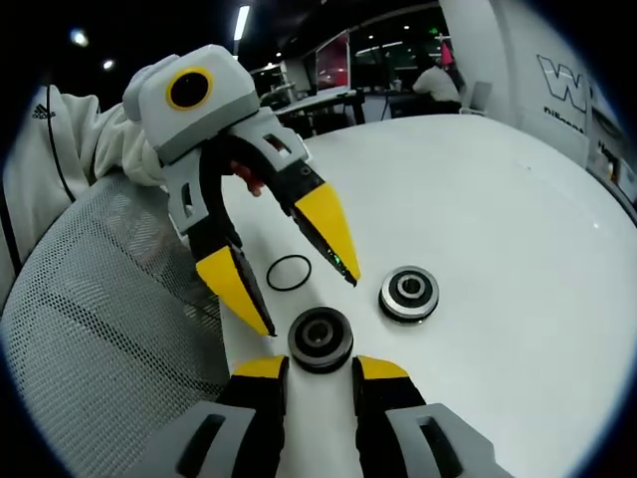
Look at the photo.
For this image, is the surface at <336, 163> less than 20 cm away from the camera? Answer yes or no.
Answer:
No
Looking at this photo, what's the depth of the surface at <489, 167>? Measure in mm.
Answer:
269 mm
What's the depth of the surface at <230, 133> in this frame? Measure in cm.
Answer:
11.2 cm
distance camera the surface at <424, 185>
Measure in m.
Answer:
0.254 m
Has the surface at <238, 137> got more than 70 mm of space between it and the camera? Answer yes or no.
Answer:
Yes
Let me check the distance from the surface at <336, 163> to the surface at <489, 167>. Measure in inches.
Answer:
11.4 in
